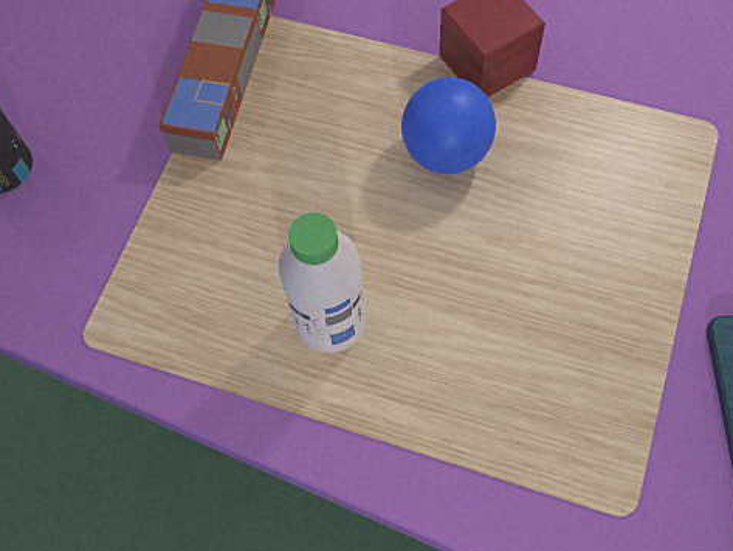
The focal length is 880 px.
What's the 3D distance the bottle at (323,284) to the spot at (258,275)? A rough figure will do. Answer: 0.13m
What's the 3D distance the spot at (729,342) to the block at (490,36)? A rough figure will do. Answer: 0.29m
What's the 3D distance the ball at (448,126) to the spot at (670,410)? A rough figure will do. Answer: 0.26m
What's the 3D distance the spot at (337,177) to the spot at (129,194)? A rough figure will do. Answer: 0.17m
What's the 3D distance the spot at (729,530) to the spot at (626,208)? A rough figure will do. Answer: 0.25m
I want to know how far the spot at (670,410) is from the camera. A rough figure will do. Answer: 0.62m
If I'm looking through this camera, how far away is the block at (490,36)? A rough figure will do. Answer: 0.69m
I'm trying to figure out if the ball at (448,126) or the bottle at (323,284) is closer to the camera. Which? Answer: the bottle
